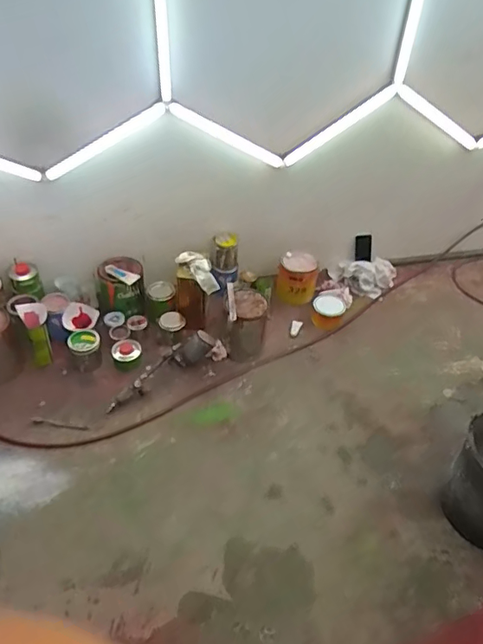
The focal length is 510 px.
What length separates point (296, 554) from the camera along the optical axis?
1.331m

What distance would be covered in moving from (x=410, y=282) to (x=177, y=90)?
4.290ft

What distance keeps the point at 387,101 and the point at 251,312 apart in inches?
37.55

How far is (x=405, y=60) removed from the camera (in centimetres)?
183.4

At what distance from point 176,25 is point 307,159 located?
684 mm

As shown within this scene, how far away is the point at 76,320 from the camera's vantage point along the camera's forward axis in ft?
6.195

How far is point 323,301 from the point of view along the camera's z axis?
2.024 m

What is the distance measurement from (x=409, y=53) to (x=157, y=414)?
5.113 feet

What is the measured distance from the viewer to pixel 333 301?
6.744ft

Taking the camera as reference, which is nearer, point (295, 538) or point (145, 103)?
point (295, 538)

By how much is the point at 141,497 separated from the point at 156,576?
0.712ft

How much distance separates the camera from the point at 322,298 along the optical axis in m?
2.032

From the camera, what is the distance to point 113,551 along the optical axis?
4.540 feet

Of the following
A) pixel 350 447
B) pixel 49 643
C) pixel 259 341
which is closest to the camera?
pixel 49 643

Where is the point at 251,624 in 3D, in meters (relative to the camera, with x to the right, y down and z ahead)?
(0.024, 0.718, 1.207)

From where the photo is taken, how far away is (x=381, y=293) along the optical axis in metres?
2.263

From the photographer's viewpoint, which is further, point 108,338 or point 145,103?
point 108,338

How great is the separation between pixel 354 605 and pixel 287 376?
79.2cm

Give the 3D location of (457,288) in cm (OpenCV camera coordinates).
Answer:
(99.0, -15.3, 233.2)

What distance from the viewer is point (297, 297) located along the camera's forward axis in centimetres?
211.5

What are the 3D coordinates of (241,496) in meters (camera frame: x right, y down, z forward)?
(-0.001, 0.505, 1.474)

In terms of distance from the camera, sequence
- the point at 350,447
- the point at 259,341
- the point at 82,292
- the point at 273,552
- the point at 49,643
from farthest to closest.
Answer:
the point at 82,292 → the point at 259,341 → the point at 350,447 → the point at 273,552 → the point at 49,643

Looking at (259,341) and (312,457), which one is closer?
(312,457)
